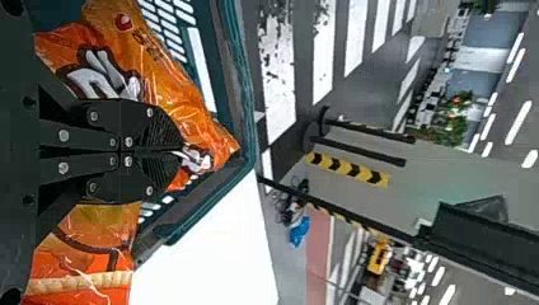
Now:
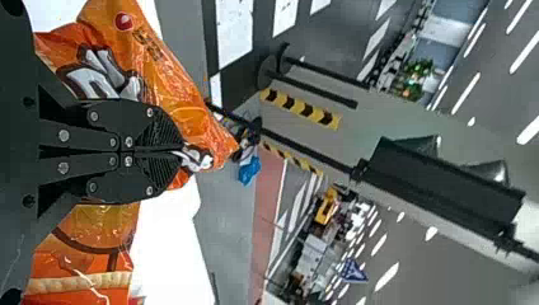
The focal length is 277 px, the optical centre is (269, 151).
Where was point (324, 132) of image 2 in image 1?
[374, 191]
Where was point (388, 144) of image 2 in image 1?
[450, 210]
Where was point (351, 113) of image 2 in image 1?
[400, 171]
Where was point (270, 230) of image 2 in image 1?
[323, 287]
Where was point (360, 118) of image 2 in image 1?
[410, 176]
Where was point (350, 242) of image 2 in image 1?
[410, 291]
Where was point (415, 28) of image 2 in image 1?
[446, 61]
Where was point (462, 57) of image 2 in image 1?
[505, 83]
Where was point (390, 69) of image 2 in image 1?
[428, 105]
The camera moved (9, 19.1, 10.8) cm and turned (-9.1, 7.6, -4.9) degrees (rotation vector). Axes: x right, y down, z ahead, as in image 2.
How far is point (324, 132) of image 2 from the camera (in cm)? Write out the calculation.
Same point in image 1: (374, 191)
Lens distortion: small
Corrected for the turn = (374, 191) rotated by (9.1, -7.6, 4.9) degrees = (331, 153)
Disparity in y = 153 - 132 = 21 px
Pixels from centre = 153 - 151 = 2 px
Depth = (focal length * move down - pixels from centre * move ahead) / disparity = (277 * 19.1 - 2 * 10.8) / 21 = (5290.7 - 21.6) / 21 = 5269.1 / 21 = 250.9 cm
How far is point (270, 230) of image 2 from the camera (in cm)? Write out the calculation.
Same point in image 1: (323, 287)
Lens distortion: small
Corrected for the turn = (323, 287) rotated by (9.1, -7.6, 4.9) degrees = (274, 237)
Disparity in y = 237 - 230 = 7 px, too small to triangulate
Estimated depth: about 568.9 cm
